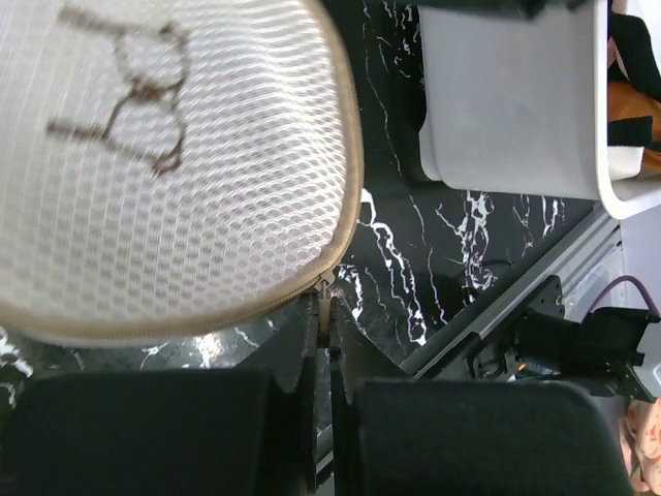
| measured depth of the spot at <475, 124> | 29.4 cm. |
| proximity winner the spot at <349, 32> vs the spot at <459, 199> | The spot at <349, 32>. |
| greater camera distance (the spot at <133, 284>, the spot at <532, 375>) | The spot at <532, 375>. |
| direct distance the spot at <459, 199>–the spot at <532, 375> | 26.5 cm. |
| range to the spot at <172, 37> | 14.3 cm. |
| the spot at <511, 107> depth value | 26.5 cm. |
